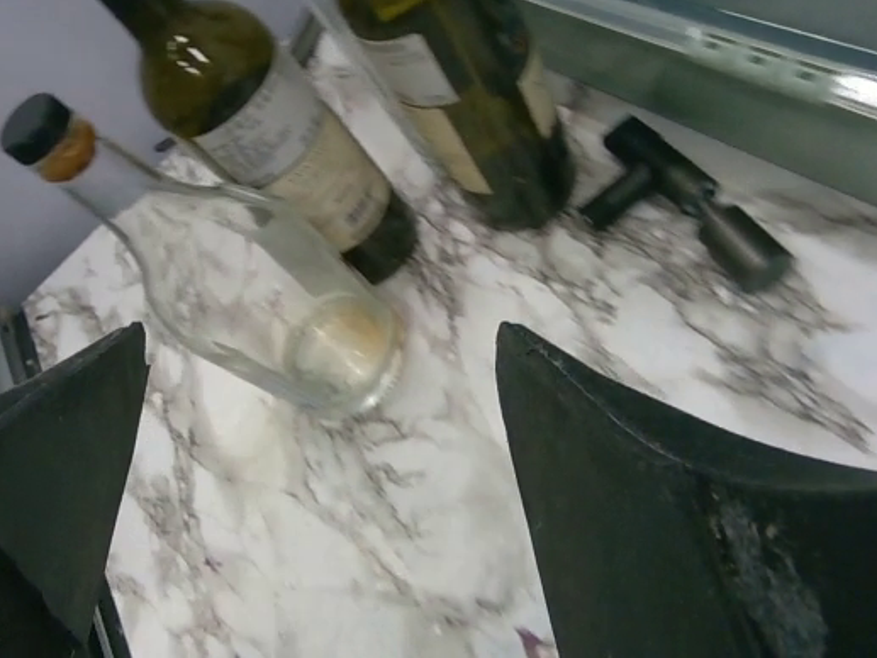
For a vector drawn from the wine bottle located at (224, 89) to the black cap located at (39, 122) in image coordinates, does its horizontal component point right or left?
left
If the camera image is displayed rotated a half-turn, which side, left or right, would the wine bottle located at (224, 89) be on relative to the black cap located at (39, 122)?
left
